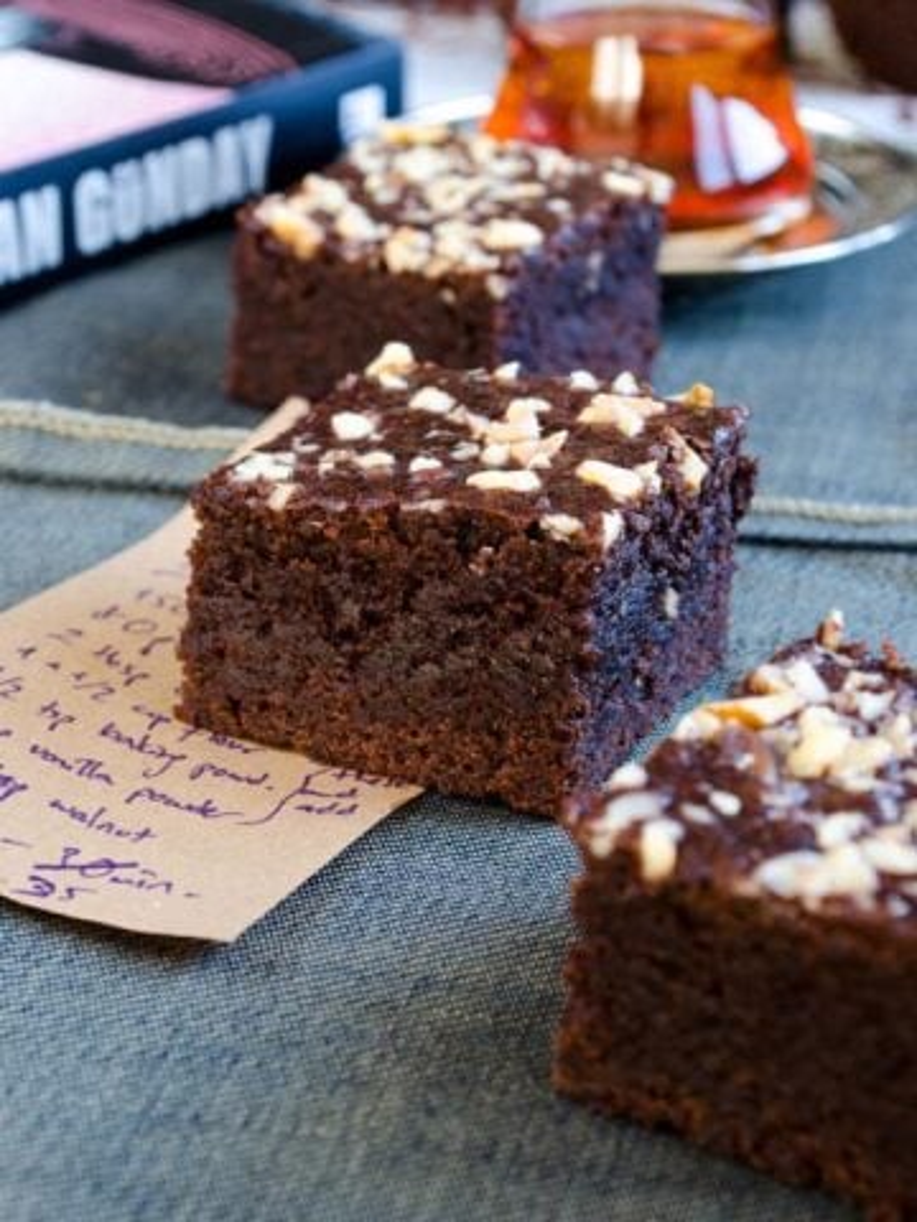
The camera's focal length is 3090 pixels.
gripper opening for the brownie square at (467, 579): 2.2 inches
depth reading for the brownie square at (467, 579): 13.8 inches
